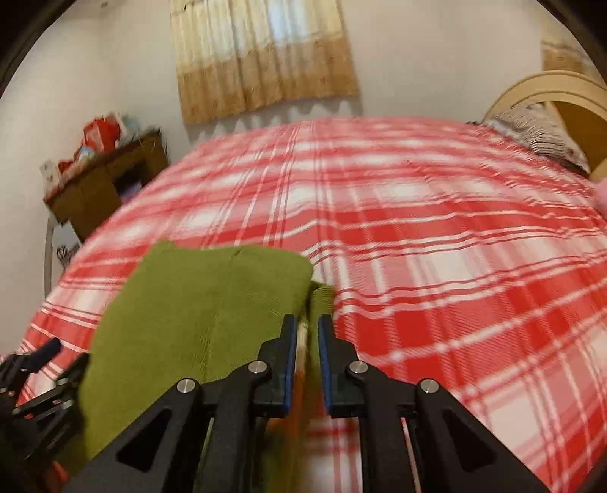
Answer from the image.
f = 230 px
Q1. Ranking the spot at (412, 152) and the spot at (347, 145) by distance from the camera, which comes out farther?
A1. the spot at (347, 145)

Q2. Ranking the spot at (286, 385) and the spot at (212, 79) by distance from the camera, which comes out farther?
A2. the spot at (212, 79)

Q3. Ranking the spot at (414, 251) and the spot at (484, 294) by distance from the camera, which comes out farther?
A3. the spot at (414, 251)

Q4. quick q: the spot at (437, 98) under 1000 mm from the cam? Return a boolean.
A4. false

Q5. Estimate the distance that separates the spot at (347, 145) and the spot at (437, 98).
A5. ~1713 mm

